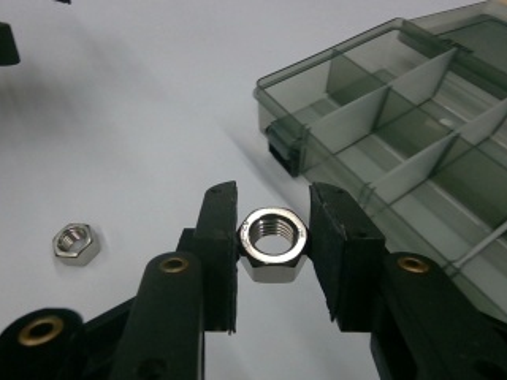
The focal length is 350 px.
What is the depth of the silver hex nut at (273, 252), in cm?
9.5
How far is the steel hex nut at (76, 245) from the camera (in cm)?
18.7
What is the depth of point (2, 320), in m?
0.176
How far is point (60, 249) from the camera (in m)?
0.183
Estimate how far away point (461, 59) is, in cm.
22.5
